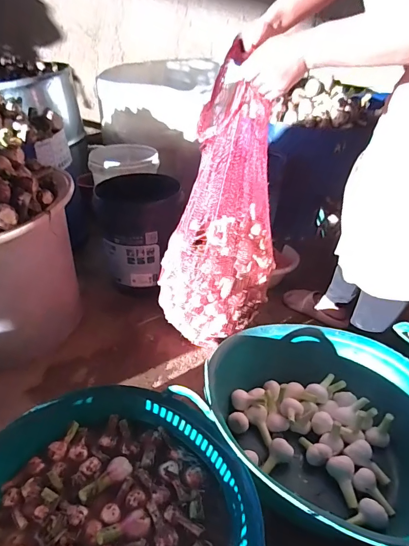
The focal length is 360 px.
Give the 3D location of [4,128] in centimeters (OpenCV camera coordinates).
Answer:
(-76.0, -53.4, 139.2)

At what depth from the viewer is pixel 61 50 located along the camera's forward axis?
2.429 meters

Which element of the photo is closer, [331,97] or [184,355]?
[184,355]

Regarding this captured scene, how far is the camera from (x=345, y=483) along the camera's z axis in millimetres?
755

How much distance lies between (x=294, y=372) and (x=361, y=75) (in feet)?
4.636

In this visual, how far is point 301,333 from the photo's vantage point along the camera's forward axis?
1.004m

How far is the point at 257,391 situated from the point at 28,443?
562mm

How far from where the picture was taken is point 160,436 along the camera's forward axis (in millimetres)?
758

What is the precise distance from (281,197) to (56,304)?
1086mm

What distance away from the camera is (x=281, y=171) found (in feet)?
5.429

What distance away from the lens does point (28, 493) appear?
623mm

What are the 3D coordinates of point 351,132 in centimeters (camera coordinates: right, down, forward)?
(56.5, -52.8, 160.1)

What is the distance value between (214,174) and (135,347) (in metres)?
0.607

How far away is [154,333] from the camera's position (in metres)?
1.199

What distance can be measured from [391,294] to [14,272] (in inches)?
37.04

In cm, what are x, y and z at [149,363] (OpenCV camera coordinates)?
(-17.5, 28.8, 110.0)

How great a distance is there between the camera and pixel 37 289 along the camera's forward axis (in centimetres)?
97.4

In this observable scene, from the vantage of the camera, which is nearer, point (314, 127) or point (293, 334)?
point (293, 334)

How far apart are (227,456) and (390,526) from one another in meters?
0.354

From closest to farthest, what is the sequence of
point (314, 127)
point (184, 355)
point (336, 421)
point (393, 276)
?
point (336, 421), point (393, 276), point (184, 355), point (314, 127)

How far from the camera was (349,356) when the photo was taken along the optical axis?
0.957 meters

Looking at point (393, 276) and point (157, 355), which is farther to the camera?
point (157, 355)

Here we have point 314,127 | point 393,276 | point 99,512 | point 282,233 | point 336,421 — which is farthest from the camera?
point 282,233
